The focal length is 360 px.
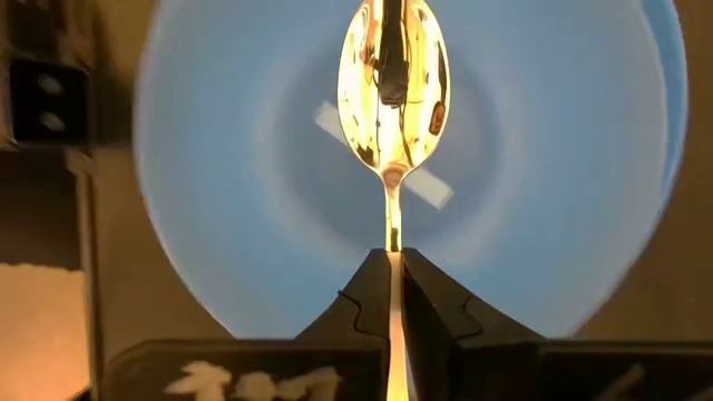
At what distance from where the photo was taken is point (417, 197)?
183 mm

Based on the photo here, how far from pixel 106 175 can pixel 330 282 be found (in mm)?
153

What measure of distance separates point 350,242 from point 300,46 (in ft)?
0.33

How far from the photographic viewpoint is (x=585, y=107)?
0.539 ft

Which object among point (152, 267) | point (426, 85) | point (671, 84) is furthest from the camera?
point (152, 267)

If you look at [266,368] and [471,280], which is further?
[471,280]

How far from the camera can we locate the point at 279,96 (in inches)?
7.09

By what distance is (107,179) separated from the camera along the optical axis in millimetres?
214

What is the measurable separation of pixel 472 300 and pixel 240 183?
140mm

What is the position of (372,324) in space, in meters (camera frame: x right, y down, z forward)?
(0.002, 0.021, 0.062)

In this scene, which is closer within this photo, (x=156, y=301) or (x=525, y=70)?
(x=525, y=70)

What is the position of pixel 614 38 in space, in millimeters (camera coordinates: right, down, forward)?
(110, -70, 152)

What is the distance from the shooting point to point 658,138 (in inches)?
6.05

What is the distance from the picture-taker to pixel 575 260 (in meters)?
0.17

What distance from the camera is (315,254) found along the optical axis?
0.593 ft

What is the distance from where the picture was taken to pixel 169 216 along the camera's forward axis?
183mm

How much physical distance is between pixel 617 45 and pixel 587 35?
0.042 ft

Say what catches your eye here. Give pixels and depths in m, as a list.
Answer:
- bowl (223, 167): 0.182 m
- metal spoon (392, 82): 0.104 m
